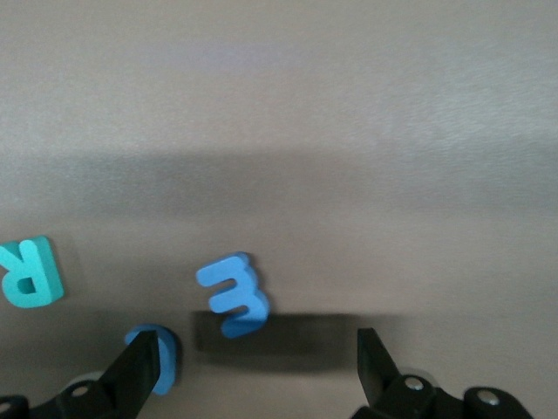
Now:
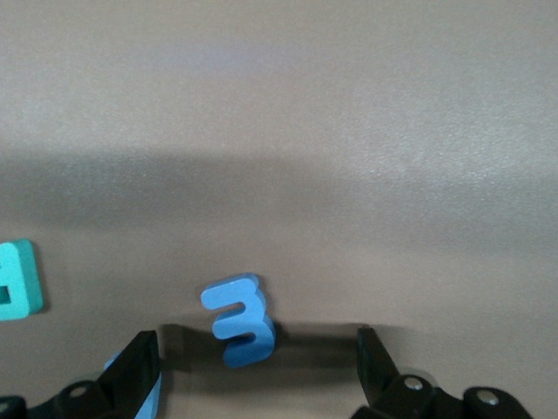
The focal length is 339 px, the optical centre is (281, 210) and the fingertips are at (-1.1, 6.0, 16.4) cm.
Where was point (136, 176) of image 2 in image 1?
[130, 172]
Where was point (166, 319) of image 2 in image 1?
[171, 299]
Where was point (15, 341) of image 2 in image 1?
[44, 326]
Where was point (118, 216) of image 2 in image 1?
[118, 209]
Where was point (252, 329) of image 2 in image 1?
[245, 302]
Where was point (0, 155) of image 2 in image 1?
[13, 164]
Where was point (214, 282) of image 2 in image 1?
[208, 262]
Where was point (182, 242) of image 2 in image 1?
[177, 228]
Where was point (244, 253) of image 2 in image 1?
[233, 234]
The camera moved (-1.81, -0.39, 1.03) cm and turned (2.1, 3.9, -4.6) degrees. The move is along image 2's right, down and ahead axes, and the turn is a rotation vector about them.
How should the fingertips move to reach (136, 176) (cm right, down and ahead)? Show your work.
In image 1: (130, 172)
Lens distortion: small
Corrected for the turn = (130, 172) rotated by (-2.1, -3.9, 4.6) degrees = (105, 170)
Parallax in x = 105 - 136 = -31 px
Pixels from centre = 105 - 281 = -176 px
Depth = (focal length · move right - pixels from centre · move ahead) / parallax = (339 · (-1.81) - (-176) · 1.03) / (-31) = (-613.59 - (-181.28)) / (-31) = -432.31 / (-31) = 13.9 cm
Right of the camera = (x - centre x) · depth / focal length = (136 - 281) · 13.9 / 339 = -5.9 cm
Down from the camera = (y - centre y) · depth / focal length = (176 - 210) · 13.9 / 339 = -1.4 cm
Offset = (right, down, depth) - fingertips = (-5.9, -1.4, 13.9) - (-1.1, 6.0, 16.4) = (-4.8, -7.4, -2.5) cm
Between the fingers? no
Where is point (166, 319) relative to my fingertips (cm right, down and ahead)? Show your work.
In image 1: (171, 299)
Lens distortion: small
Corrected for the turn = (171, 299) rotated by (-2.1, -3.9, 4.6) degrees = (136, 304)
Parallax in x = 136 - 166 = -30 px
Pixels from centre = 136 - 281 = -145 px
Depth = (focal length · move right - pixels from centre · move ahead) / parallax = (339 · (-1.81) - (-145) · 1.03) / (-30) = (-613.59 - (-149.35)) / (-30) = -464.24 / (-30) = 15.5 cm
Right of the camera = (x - centre x) · depth / focal length = (166 - 281) · 15.5 / 339 = -5.3 cm
Down from the camera = (y - centre y) · depth / focal length = (319 - 210) · 15.5 / 339 = 5.0 cm
Offset = (right, down, depth) - fingertips = (-5.3, 5.0, 15.5) - (-1.1, 6.0, 16.4) = (-4.2, -1.0, -0.9) cm
Between the fingers? maybe
